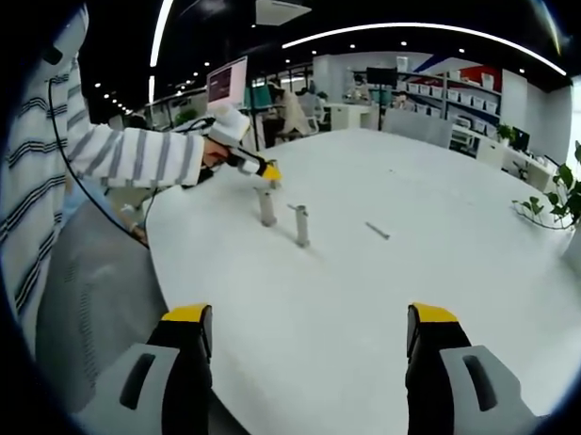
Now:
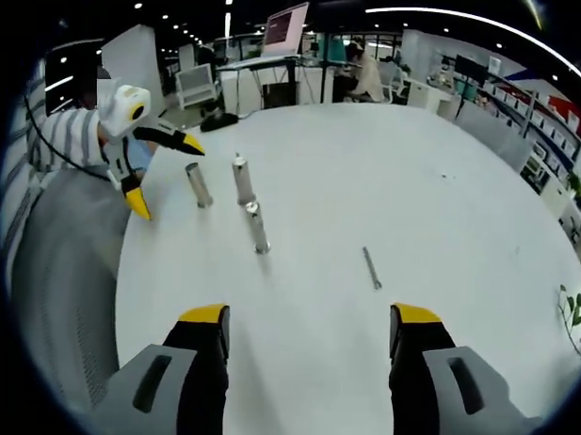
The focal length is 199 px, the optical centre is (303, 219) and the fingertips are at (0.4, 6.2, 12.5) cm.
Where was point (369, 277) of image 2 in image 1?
[378, 235]
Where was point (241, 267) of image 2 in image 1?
[296, 258]
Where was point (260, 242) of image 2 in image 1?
[303, 236]
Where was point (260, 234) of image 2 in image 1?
[305, 228]
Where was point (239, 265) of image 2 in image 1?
[294, 258]
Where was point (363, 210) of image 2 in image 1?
[352, 204]
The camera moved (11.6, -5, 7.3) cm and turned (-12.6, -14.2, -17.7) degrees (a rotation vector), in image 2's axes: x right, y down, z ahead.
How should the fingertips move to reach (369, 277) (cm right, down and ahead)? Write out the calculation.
Same point in image 1: (378, 235)
Lens distortion: small
With the camera's turn undone = (378, 235) rotated by (12.6, 14.2, 17.7) degrees = (437, 224)
Parallax in x = 437 - 369 = 68 px
Pixels from centre = 437 - 303 = 134 px
Depth = (focal length * move right - pixels from centre * move ahead) / parallax = (199 * 11.6 - 134 * 7.3) / 68 = (2308.4 - 978.2) / 68 = 1330.2 / 68 = 19.6 cm
Right of the camera ≈ 6.9 cm
Down from the camera ≈ 6.2 cm
From the fingertips = (right, down, depth) - fingertips = (6.9, 6.2, 19.6) - (0.4, 6.2, 12.5) = (6.5, 0.0, 7.1) cm
Between the fingers? no
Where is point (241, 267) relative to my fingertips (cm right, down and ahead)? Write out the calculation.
Same point in image 1: (296, 258)
Lens distortion: small
With the camera's turn undone = (296, 258) rotated by (12.6, 14.2, 17.7) degrees = (340, 218)
Parallax in x = 340 - 241 = 99 px
Pixels from centre = 340 - 303 = 37 px
Depth = (focal length * move right - pixels from centre * move ahead) / parallax = (199 * 11.6 - 37 * 7.3) / 99 = (2308.4 - 270.1) / 99 = 2038.3 / 99 = 20.6 cm
Right of the camera ≈ -6.8 cm
Down from the camera ≈ 5.3 cm
From the fingertips = (right, down, depth) - fingertips = (-6.8, 5.3, 20.6) - (0.4, 6.2, 12.5) = (-7.2, -0.9, 8.1) cm
Between the fingers? no
